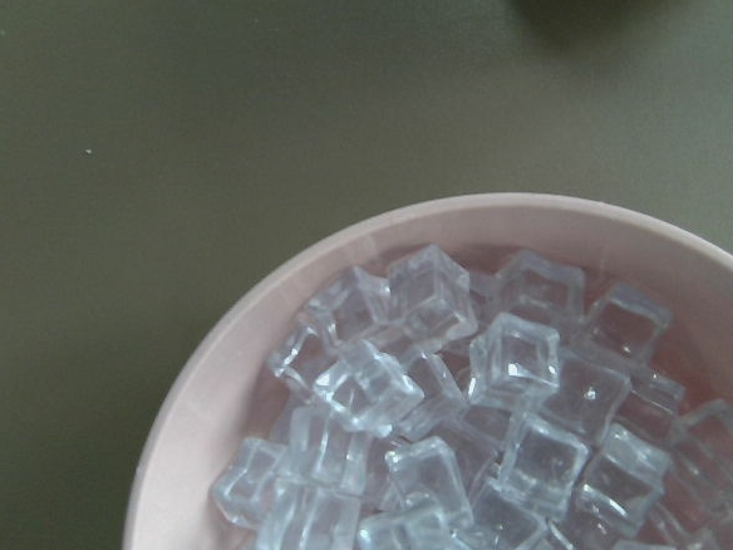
Find the distance between the ice located at 512,361 and the camera. Write numbers in words.
Answer: one hundred eighty-nine millimetres
Give me the depth of pixel 334,374. Write numbers in words.
Answer: one hundred eighty-nine millimetres
Pixel 348,47 — depth? Write numbers in words.
Answer: two hundred fifty-one millimetres
Please compare pixel 166,58 and pixel 152,448 and say which is nearer to the camera.
Answer: pixel 152,448
Next: pixel 271,490 or pixel 162,387, which is closer to the camera?
Answer: pixel 271,490
Depth reading at pixel 4,425? Write numbers in words.
Answer: two hundred fifty-eight millimetres
How far is pixel 334,374 located from the ice located at 512,361? Write numbers in words.
Answer: fifty-eight millimetres
